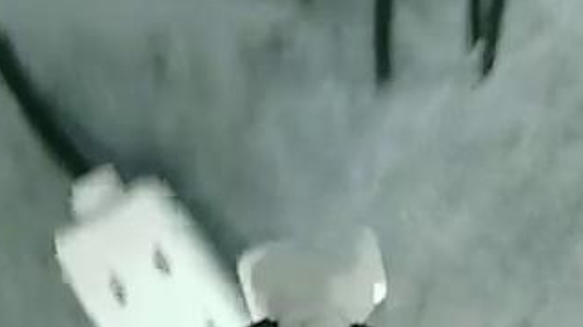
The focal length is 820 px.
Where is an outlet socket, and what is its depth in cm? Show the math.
Pixel: (144, 278)
Edges: (82, 307), (197, 228)
Apparent span = sqrt((197 - 82)**2 + (307 - 228)**2) = 140 px
True span ~ 3.2 cm
Distance from the camera = focal length * true span / apparent span = 820 * 3.2 / 140 = 18.7 cm
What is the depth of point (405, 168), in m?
0.215
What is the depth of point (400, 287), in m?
0.214
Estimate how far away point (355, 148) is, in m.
0.213
